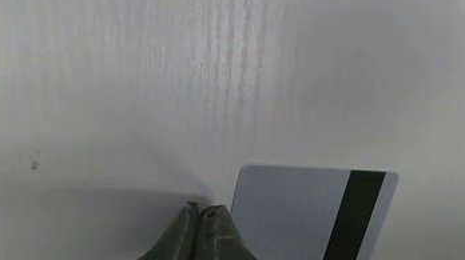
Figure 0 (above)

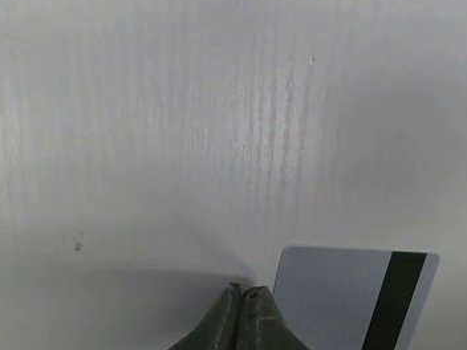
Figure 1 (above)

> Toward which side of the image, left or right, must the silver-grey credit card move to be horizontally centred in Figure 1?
left
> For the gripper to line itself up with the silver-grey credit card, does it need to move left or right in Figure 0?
right
